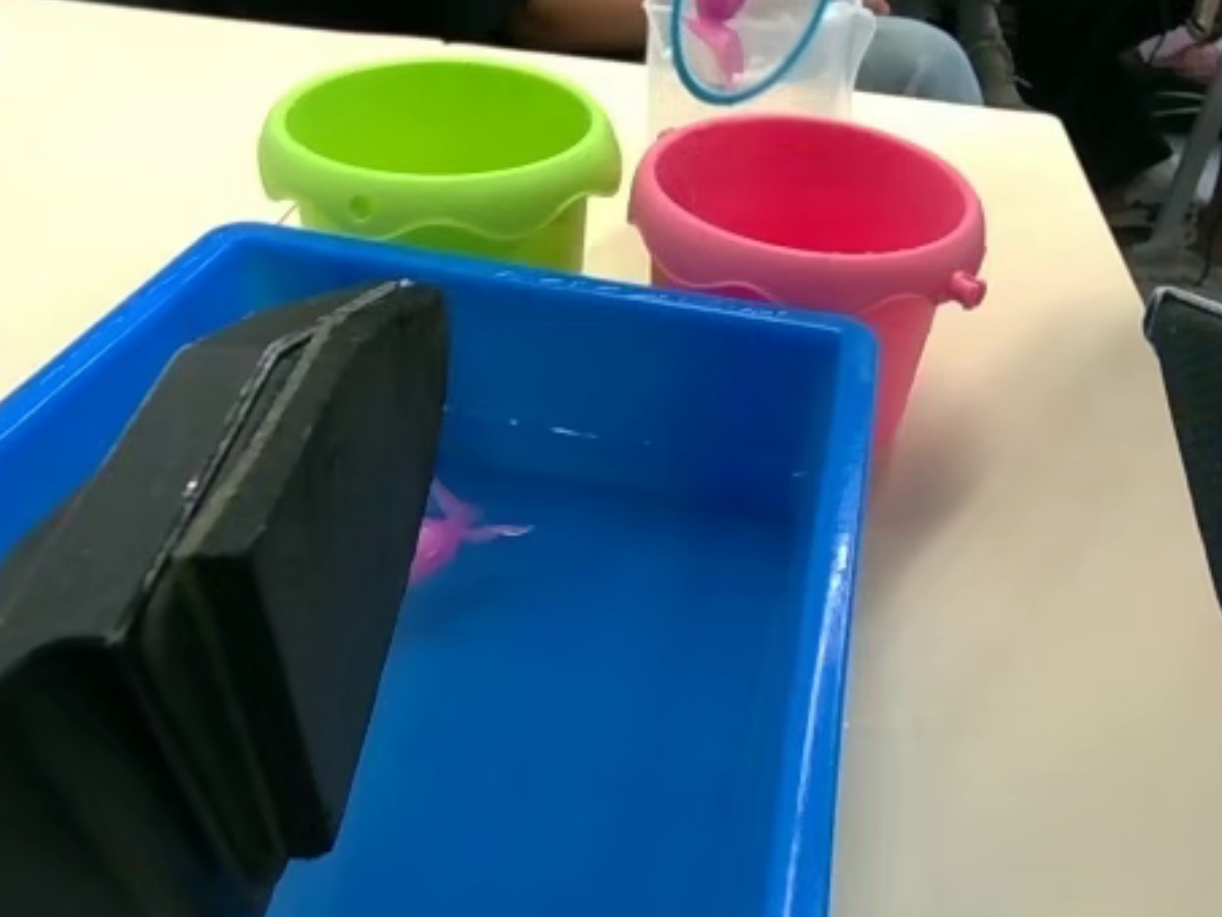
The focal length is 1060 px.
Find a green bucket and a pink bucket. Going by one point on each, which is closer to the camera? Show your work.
Green bucket: pixel (523, 171), depth ≈ 32.2 cm
Pink bucket: pixel (825, 215), depth ≈ 37.8 cm
Comparison: 32.2 < 37.8
Answer: green bucket
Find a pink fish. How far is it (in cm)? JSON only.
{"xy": [458, 526], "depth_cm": 30.6}
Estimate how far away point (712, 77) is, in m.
0.41
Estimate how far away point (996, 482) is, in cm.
35.7
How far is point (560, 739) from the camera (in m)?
0.24
